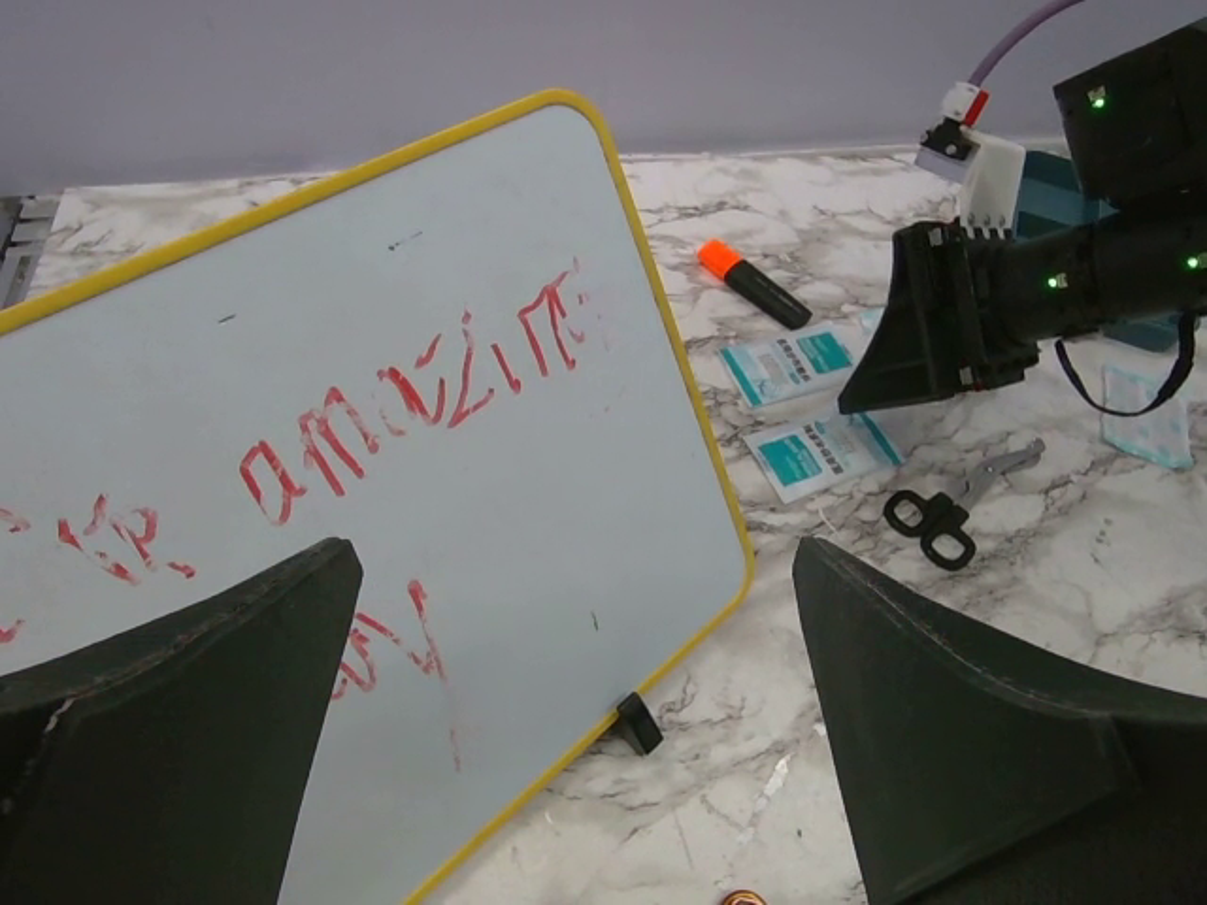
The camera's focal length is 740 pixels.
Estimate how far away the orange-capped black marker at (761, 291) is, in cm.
62.3
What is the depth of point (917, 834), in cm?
9.2
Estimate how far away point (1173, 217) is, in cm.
32.7
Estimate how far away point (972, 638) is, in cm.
9.2
